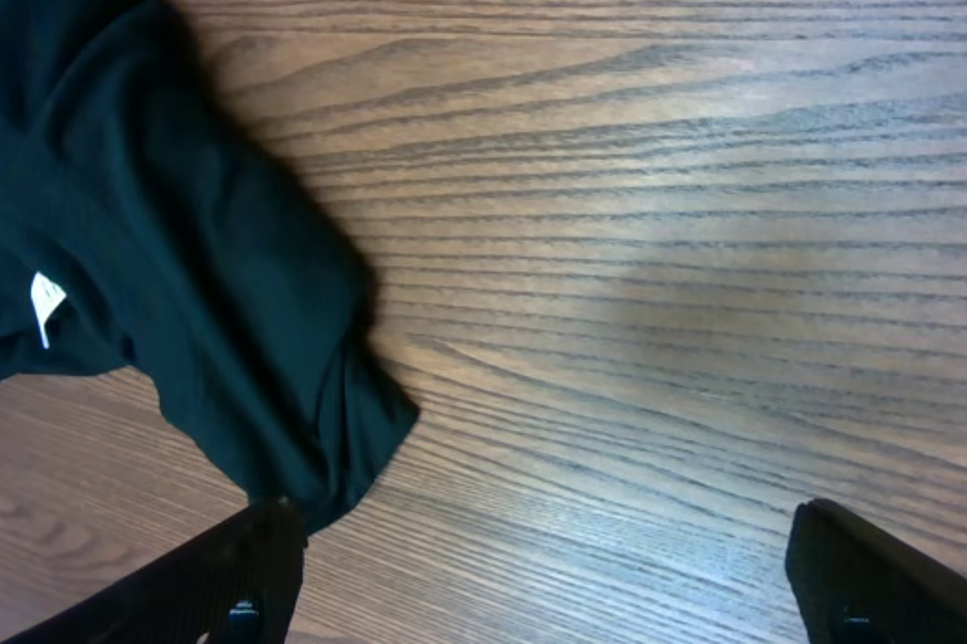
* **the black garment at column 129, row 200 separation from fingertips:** 23.2 cm.
